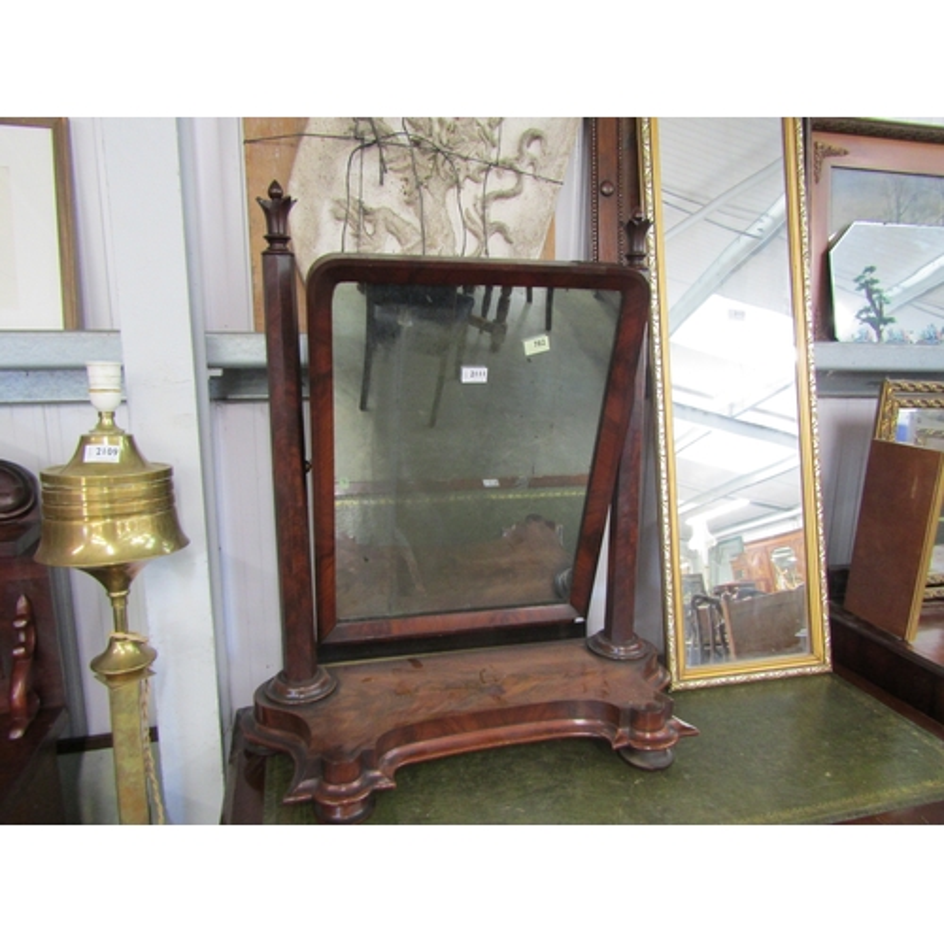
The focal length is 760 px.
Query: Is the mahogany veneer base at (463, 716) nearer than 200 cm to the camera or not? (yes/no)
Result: Yes
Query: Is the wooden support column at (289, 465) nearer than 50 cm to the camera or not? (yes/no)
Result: No
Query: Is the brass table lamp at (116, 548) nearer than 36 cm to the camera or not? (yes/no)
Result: No
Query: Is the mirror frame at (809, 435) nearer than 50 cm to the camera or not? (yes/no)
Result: No
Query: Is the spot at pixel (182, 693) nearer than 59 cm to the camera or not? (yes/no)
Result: No
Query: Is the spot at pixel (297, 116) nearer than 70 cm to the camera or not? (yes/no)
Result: No
